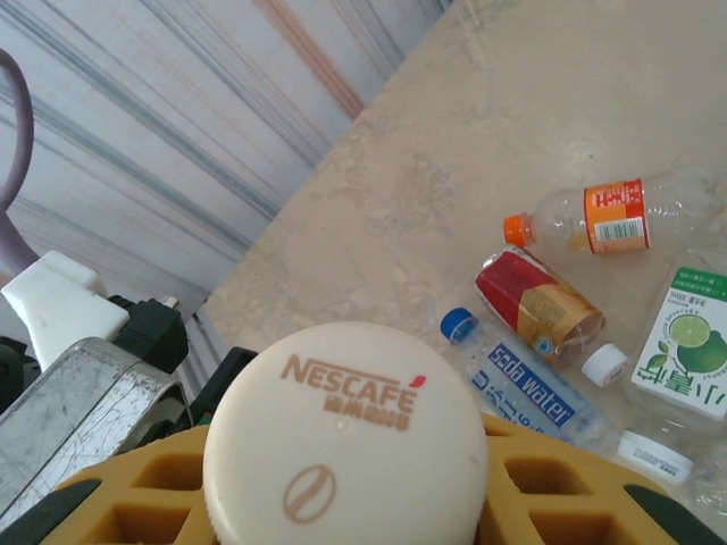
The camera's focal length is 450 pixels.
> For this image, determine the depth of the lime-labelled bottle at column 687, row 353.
29.5 centimeters
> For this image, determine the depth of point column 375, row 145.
63.3 centimeters
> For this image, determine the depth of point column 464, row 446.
5.5 centimeters
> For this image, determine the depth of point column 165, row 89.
58.7 centimeters
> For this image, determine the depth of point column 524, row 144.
49.3 centimeters
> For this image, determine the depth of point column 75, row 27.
50.7 centimeters
